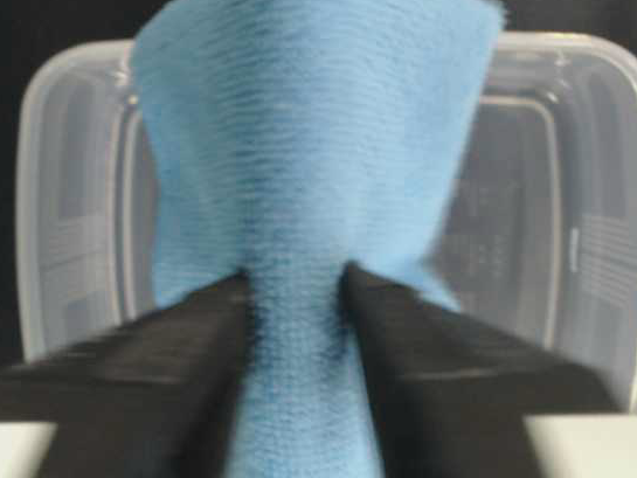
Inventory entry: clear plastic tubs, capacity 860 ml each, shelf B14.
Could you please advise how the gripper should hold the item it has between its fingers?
Keep a gentle but steady pinch on the soft fabric so that it doesn't slip or snag.

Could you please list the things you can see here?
I can see a light blue cloth, a clear plastic container and dark gripper fingers.

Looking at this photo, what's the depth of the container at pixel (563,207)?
28.9 cm

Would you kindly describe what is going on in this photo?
A dark two-fingered gripper is pinching a piece of light blue cloth. The cloth hangs over a clear plastic container, which sits against a dark background.

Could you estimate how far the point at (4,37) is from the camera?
29.3 cm

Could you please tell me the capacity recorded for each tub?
The recorded capacity is 860 ml each.

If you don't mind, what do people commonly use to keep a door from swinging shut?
A doorstop

